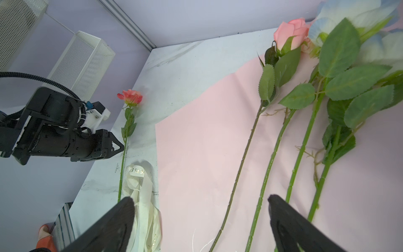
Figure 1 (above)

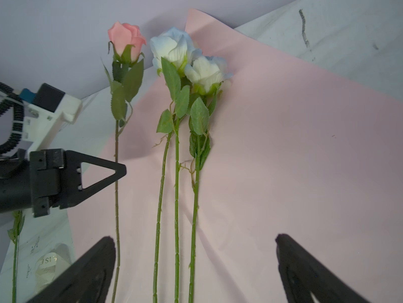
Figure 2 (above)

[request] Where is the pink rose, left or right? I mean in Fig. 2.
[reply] Left.
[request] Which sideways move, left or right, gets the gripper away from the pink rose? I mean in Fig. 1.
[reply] Left.
